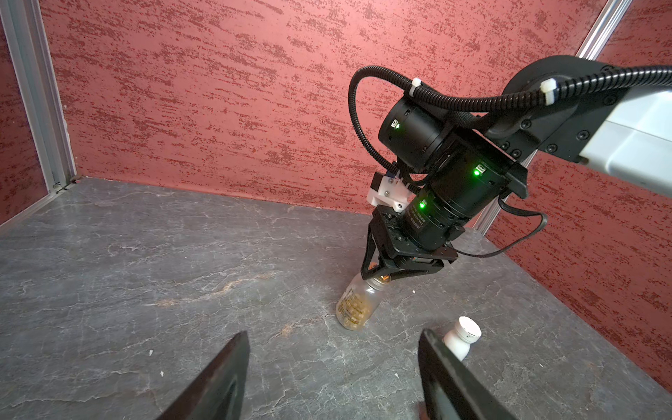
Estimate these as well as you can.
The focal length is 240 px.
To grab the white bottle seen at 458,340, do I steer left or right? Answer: right
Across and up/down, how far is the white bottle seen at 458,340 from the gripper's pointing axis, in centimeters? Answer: right 18.3; down 22.3
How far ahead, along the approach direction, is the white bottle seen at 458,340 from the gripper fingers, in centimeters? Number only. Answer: 16.1
